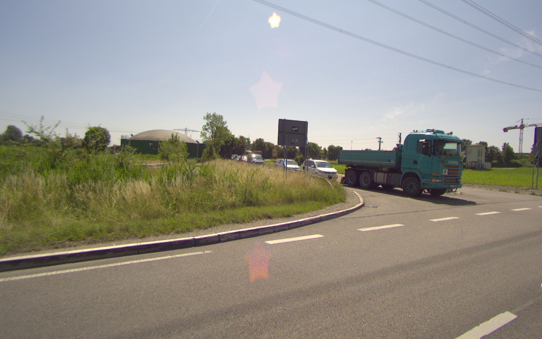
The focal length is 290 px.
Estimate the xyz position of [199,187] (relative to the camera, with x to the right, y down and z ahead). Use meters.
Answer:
(-2.28, 0.53, 9.20)

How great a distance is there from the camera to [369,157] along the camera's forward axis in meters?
18.2

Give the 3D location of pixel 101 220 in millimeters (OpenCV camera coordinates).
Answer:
(-3865, 1115, 6678)

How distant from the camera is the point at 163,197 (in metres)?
7.94

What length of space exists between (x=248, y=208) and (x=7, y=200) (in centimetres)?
540

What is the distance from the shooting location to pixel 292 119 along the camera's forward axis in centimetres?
1868

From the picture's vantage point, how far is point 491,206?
12.2m

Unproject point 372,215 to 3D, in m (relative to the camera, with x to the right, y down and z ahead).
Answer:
(3.30, 1.42, 9.39)

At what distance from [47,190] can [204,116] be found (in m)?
60.0

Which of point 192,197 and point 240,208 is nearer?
point 240,208

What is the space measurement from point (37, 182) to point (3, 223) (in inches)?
42.7

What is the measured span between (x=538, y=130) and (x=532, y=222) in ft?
79.5

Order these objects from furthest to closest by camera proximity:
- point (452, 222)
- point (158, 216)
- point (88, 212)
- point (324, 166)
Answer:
point (324, 166), point (452, 222), point (88, 212), point (158, 216)

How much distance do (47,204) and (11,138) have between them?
8754mm

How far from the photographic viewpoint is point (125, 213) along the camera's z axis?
7323 mm

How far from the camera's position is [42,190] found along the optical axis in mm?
7559

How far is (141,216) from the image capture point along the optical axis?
7.37 meters

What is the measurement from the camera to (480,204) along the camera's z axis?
12.7 meters

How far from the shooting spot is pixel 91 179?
818cm

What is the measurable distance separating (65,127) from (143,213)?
32.7ft

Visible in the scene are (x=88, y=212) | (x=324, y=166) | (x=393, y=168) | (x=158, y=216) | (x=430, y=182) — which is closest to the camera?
(x=158, y=216)

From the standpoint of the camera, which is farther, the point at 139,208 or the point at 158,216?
the point at 139,208

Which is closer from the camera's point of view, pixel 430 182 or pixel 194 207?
pixel 194 207
